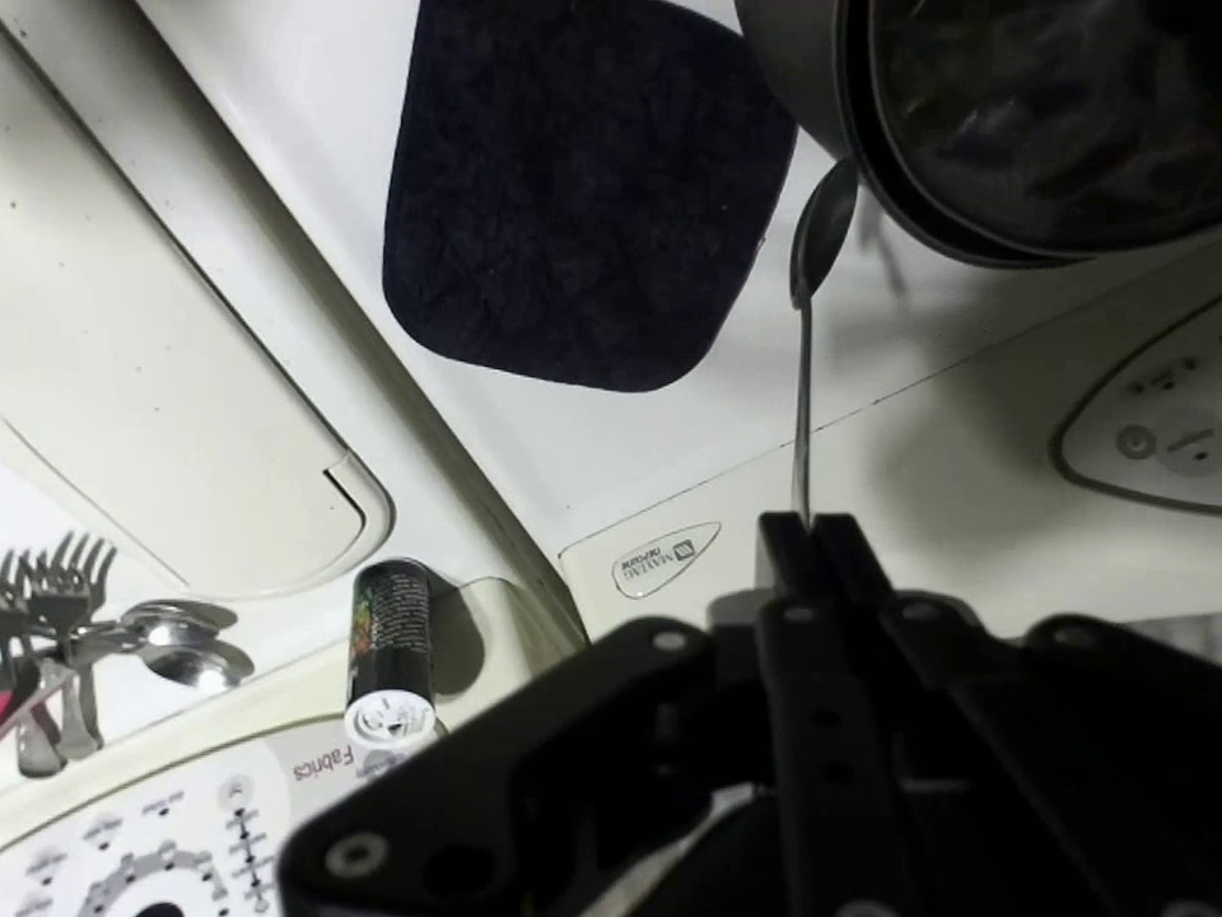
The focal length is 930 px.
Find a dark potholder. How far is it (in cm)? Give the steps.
Position in the image: (601, 131)
Opposite edges: (396, 155), (769, 217)
Span in the image = √((769 − 396)² + (217 − 155)²) = 378 px
Real span ≈ 15.6 cm
Distance from the camera = focal length × real span / span in the image = 930 × 15.6 / 378 = 38.4 cm
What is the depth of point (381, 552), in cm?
48.4
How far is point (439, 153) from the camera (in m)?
0.352
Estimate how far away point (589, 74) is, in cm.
34.7
